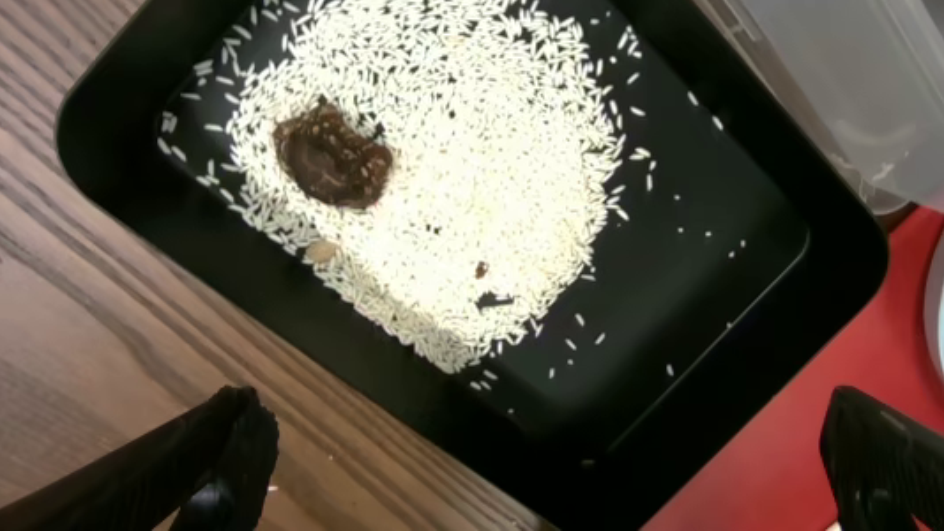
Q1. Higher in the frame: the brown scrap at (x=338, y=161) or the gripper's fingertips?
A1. The brown scrap at (x=338, y=161) is higher in the frame.

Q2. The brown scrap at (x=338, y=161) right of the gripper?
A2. Nope.

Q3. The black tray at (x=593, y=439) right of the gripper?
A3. Yep.

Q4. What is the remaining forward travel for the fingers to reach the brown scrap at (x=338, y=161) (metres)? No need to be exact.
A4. 0.13 metres.

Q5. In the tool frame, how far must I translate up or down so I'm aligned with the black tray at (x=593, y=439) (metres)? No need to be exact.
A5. It's 0.15 metres down.

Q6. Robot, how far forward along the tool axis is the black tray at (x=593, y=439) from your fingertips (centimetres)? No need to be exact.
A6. The black tray at (x=593, y=439) is 13 centimetres ahead.

